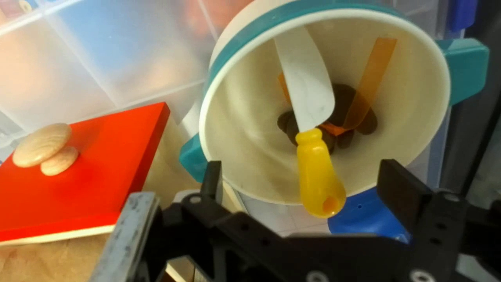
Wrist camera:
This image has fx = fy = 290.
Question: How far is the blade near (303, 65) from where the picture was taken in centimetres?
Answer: 16

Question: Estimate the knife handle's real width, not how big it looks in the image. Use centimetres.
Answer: 2

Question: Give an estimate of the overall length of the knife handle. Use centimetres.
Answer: 5

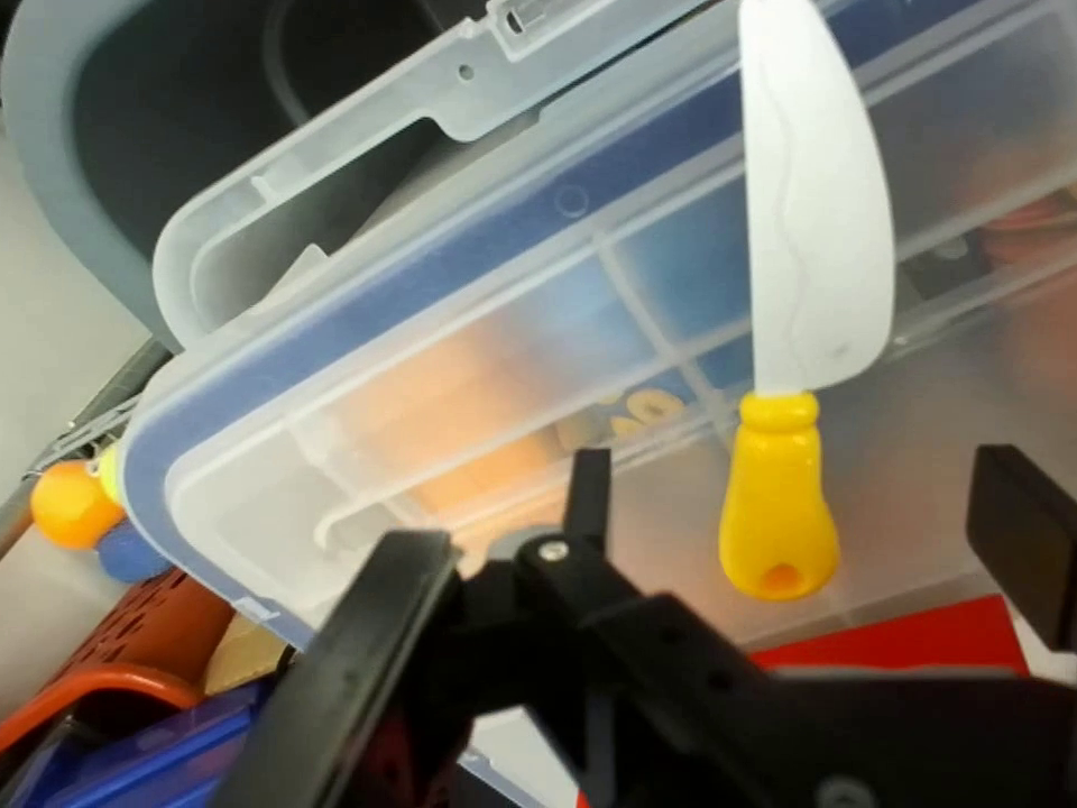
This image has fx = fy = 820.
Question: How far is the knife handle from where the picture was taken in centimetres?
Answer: 17

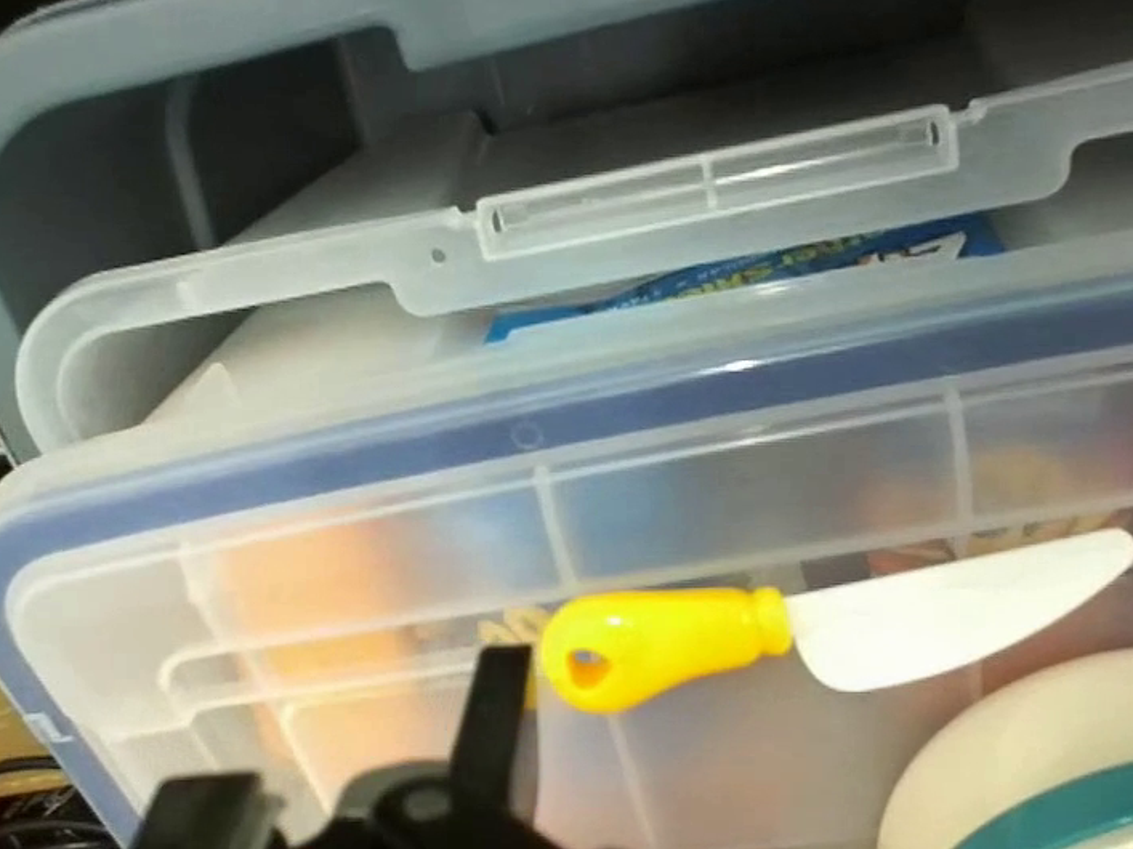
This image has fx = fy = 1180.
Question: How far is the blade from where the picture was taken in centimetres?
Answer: 26

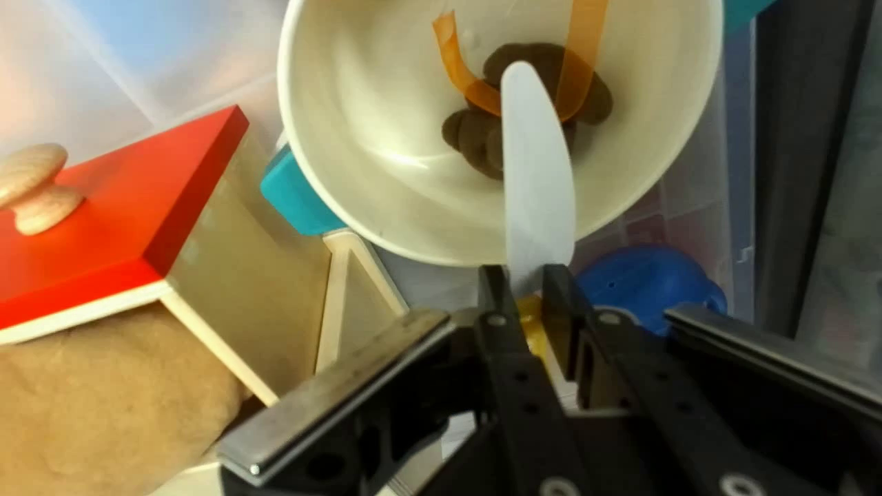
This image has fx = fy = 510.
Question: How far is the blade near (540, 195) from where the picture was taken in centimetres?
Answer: 16

